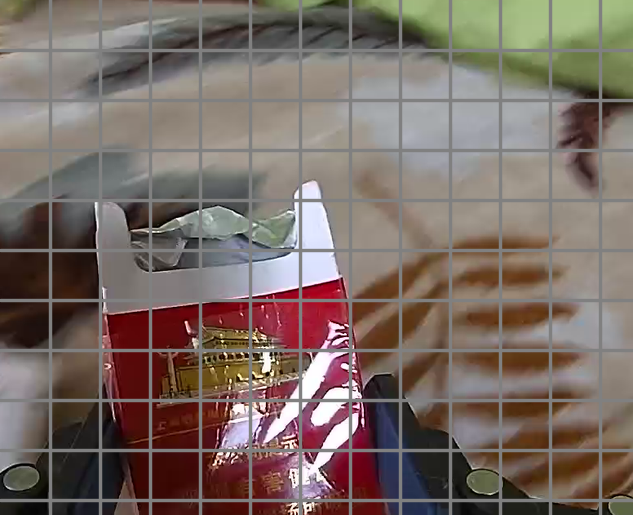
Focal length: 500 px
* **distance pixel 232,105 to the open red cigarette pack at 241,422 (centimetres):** 14.6
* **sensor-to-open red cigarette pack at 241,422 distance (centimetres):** 9.7
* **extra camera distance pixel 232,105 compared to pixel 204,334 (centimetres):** 10.4
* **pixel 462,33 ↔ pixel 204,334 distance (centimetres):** 22.3
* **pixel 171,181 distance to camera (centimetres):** 17.6
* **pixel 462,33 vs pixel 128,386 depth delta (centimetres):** 15.0
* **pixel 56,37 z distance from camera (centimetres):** 21.1
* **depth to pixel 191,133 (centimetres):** 19.1
